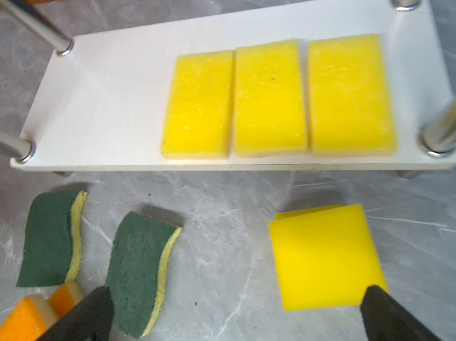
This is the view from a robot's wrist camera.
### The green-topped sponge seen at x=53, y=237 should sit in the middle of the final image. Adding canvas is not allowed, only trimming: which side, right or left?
right

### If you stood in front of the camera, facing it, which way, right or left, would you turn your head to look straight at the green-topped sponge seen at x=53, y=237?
right

